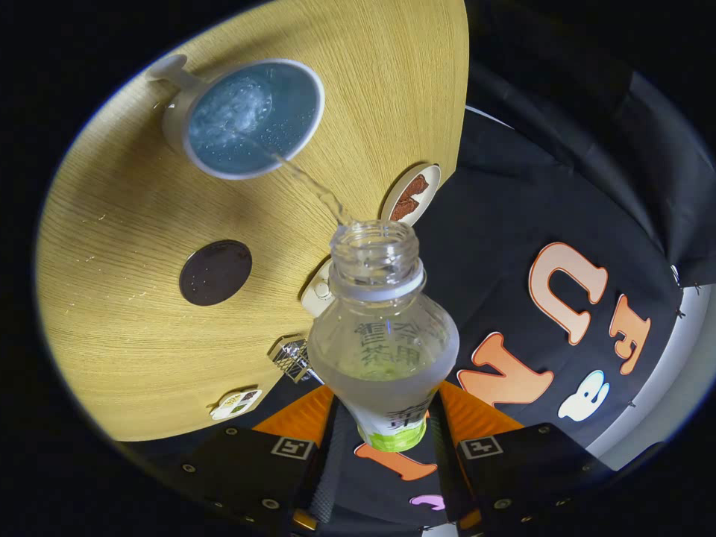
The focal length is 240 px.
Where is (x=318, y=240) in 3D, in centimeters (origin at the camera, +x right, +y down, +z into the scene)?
(-6.5, -5.2, 39.2)

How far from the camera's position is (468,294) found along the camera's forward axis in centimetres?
64.1

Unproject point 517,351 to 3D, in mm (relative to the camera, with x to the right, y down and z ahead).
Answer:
(457, 277, 559)

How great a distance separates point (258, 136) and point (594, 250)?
1013 mm

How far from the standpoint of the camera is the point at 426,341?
84mm

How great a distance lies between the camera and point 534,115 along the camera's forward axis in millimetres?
568

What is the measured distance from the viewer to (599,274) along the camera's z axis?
54.5cm

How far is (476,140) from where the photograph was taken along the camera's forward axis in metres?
0.769

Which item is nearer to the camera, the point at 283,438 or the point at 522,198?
the point at 283,438

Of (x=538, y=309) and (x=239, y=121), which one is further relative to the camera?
(x=538, y=309)

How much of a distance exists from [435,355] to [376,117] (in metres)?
0.295

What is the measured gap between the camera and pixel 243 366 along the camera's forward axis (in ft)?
1.565

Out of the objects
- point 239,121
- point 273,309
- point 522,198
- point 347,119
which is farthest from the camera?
point 522,198

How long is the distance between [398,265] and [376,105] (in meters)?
0.259

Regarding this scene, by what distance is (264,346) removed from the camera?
513 millimetres

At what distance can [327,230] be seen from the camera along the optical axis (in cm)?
39.4

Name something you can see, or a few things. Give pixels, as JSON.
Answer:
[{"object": "pale wood-grain table", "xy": [130, 298]}]

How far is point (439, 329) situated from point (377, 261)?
0.133 feet
